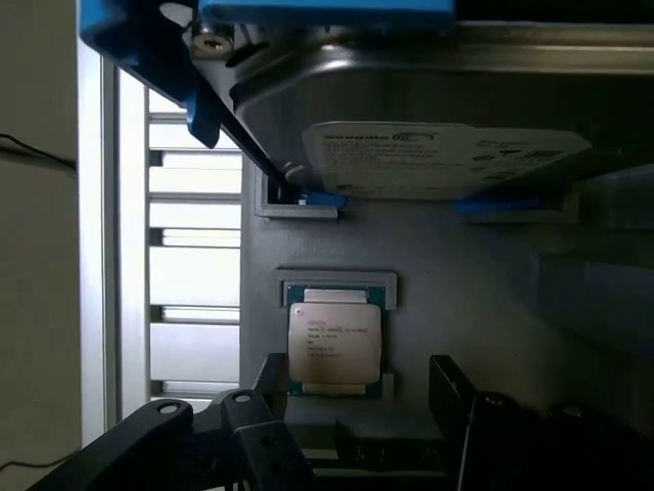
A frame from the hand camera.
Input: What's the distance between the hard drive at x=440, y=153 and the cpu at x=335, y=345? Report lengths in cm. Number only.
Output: 11.0
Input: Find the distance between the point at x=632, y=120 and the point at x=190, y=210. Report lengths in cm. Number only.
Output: 17.9
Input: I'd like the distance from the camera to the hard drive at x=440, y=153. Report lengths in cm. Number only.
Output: 9.3
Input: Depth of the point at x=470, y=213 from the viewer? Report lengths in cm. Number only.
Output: 18.3
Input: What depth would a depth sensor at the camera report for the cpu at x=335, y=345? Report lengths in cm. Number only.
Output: 17.9
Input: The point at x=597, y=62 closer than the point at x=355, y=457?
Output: yes
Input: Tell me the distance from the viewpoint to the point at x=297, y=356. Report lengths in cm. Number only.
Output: 18.0
